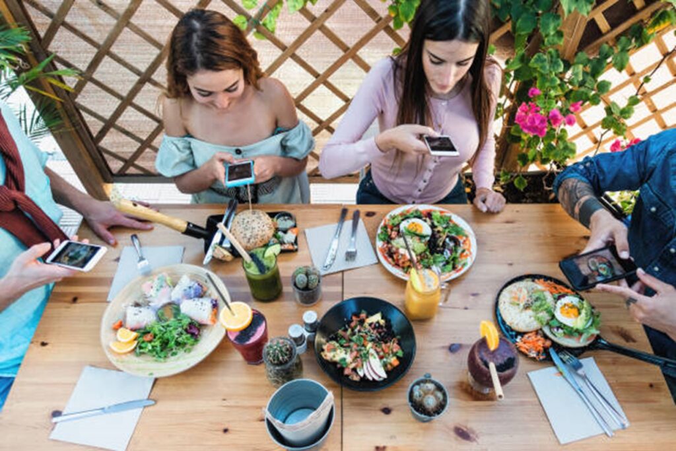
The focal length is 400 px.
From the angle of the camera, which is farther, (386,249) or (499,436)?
(386,249)

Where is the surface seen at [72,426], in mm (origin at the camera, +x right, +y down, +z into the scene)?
(-622, 473, 935)

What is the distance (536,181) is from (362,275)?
166 centimetres

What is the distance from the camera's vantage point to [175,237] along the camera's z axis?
132cm

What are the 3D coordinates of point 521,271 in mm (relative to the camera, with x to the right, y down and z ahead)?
(559, 140, 1211)

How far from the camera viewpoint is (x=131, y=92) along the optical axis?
93.1 inches

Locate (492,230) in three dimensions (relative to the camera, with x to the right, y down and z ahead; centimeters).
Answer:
(51, 2, 132)

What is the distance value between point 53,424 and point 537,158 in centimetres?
236

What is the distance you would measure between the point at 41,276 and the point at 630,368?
5.08 feet

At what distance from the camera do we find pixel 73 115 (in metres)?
2.48

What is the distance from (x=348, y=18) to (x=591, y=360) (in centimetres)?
202

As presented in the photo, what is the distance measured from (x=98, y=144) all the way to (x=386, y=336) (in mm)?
2541

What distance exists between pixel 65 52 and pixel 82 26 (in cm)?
20

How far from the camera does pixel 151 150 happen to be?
111 inches

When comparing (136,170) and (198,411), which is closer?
(198,411)

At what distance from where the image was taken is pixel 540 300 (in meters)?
1.09

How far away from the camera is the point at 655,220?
3.87ft

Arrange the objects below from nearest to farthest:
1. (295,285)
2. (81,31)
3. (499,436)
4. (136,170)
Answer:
(499,436) < (295,285) < (81,31) < (136,170)

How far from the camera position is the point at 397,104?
4.86 feet

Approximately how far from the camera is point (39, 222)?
1.21 m

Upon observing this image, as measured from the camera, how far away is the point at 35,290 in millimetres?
1229

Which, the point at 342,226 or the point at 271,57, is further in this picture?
the point at 271,57

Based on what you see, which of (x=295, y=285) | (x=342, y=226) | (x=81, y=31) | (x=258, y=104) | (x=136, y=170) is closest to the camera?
(x=295, y=285)
